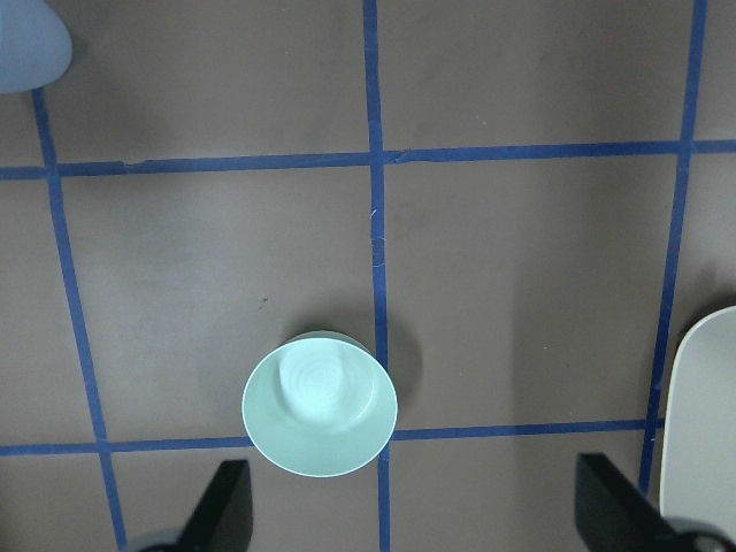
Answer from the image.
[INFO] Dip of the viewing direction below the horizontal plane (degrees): 75
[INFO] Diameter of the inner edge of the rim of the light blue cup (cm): 11.3
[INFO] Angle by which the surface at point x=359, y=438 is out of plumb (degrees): 20
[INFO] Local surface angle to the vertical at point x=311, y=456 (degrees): 19
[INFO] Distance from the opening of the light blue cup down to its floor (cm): 4.1
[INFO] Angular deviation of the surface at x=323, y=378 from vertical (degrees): 89
